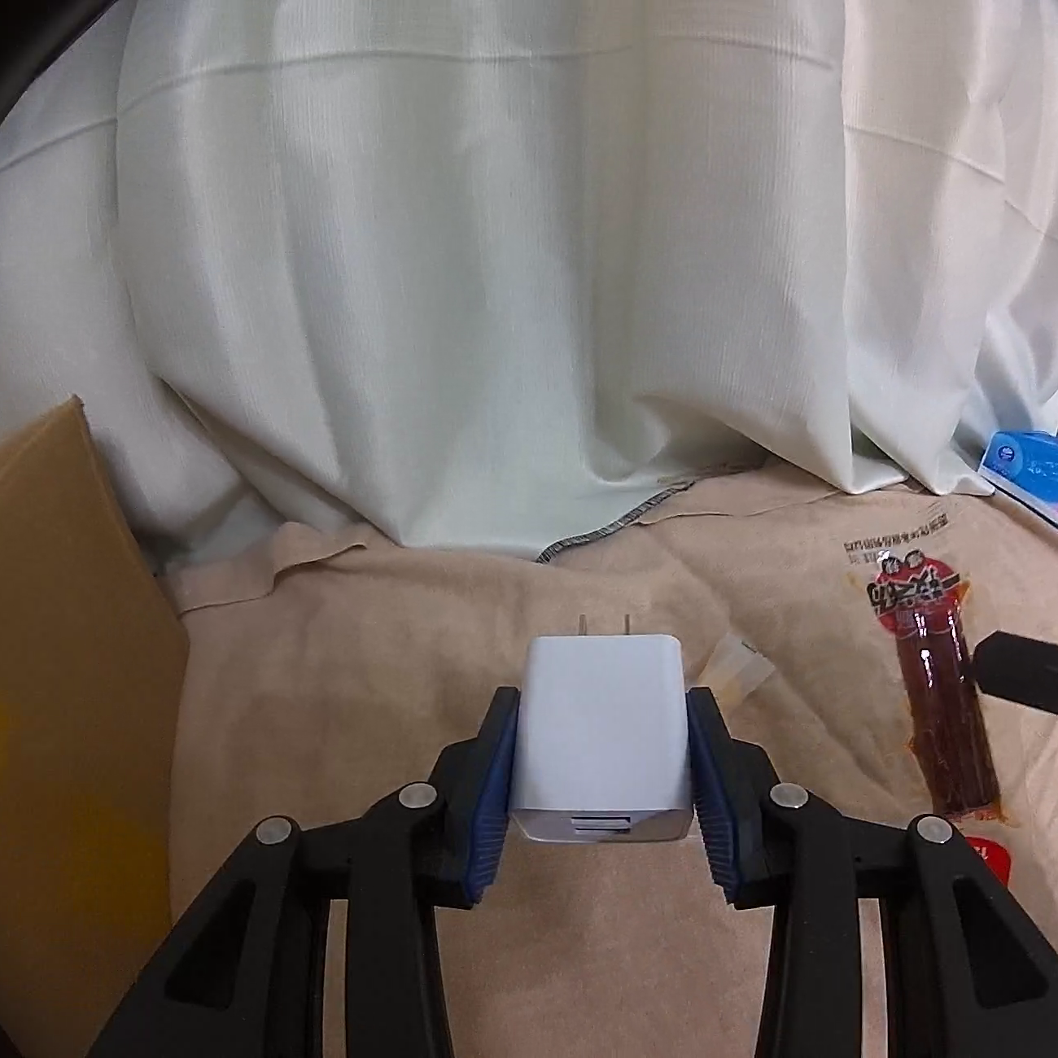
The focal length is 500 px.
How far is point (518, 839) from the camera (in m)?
0.172
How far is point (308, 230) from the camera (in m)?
0.165
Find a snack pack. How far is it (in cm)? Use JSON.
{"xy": [940, 692], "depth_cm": 12.1}
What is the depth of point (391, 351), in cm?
23.1
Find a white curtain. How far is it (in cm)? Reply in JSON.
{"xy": [512, 285], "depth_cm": 24.4}
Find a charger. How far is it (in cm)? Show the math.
Position in the image: (601, 728)
Opposite edges: (517, 739), (688, 736)
Span in the image = √((688 - 517)² + (739 - 736)²) = 171 px
Real span ≈ 3.7 cm
Distance from the camera = focal length × real span / span in the image = 500 × 3.7 / 171 = 10.8 cm
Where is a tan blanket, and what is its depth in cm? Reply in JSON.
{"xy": [400, 636], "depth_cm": 24.3}
